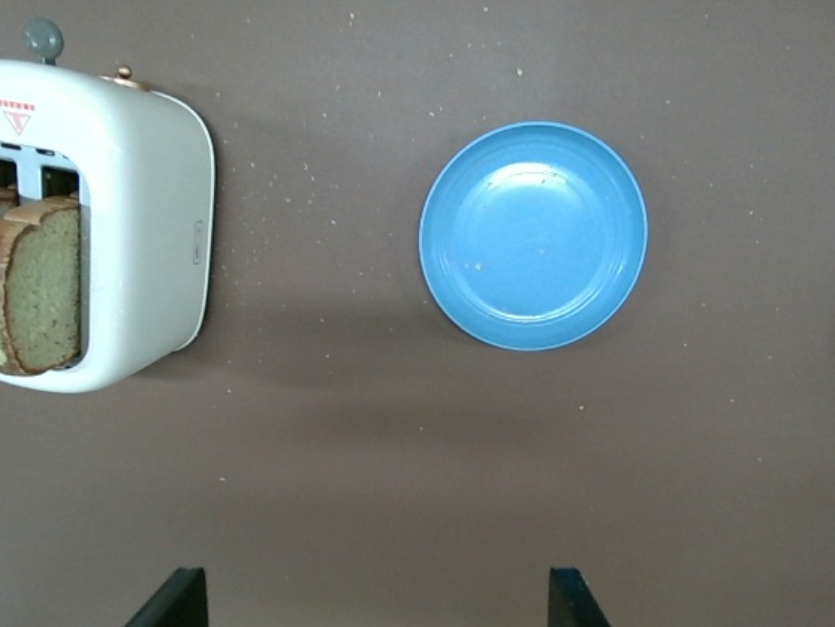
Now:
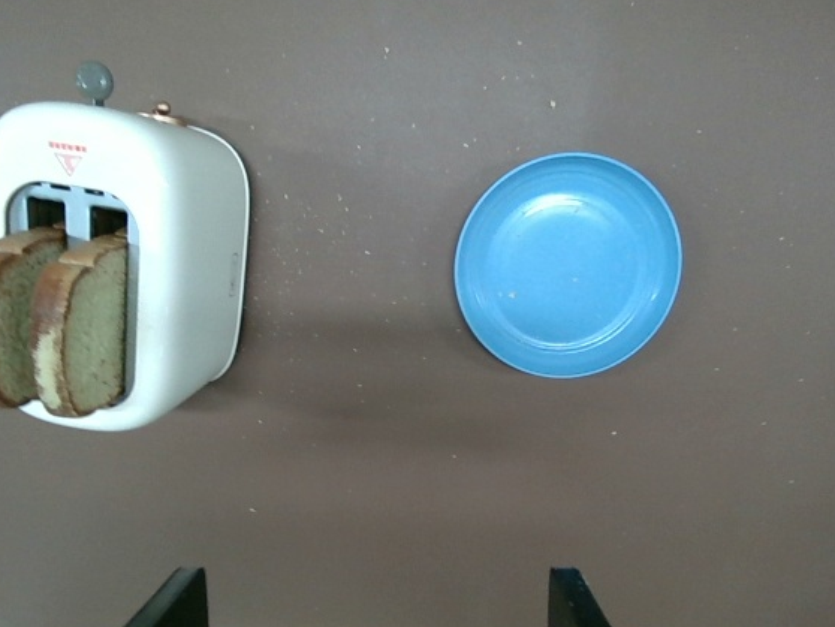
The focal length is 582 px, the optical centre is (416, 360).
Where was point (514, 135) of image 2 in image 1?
[480, 104]
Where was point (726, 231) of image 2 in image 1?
[695, 204]
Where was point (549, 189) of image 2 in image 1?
[516, 159]
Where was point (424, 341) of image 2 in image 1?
[391, 313]
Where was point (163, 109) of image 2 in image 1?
[125, 73]
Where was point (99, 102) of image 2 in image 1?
[49, 61]
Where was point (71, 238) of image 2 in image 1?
[23, 199]
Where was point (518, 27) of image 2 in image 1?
out of view
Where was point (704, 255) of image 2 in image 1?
[672, 228]
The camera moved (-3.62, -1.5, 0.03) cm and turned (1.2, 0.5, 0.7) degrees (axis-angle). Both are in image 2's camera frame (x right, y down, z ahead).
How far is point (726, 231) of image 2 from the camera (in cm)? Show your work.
In image 1: (695, 204)
Lens distortion: small
Corrected for the turn = (695, 204) rotated by (-1.2, -0.5, -0.7) degrees = (685, 214)
Parallax in x = 685 - 726 = -41 px
Pixels from centre = 685 - 416 = 269 px
Depth = (focal length · move right - pixels from centre · move ahead) / parallax = (582 · (-3.62) - 269 · 0.03) / (-41) = (-2106.84 - 8.07) / (-41) = -2114.91 / (-41) = 51.6 cm
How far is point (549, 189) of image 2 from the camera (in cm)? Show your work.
In image 1: (516, 159)
Lens distortion: small
Corrected for the turn = (516, 159) rotated by (-1.2, -0.5, -0.7) degrees = (508, 172)
Parallax in x = 508 - 549 = -41 px
Pixels from centre = 508 - 416 = 92 px
Depth = (focal length · move right - pixels from centre · move ahead) / parallax = (582 · (-3.62) - 92 · 0.03) / (-41) = (-2106.84 - 2.76) / (-41) = -2109.6 / (-41) = 51.5 cm
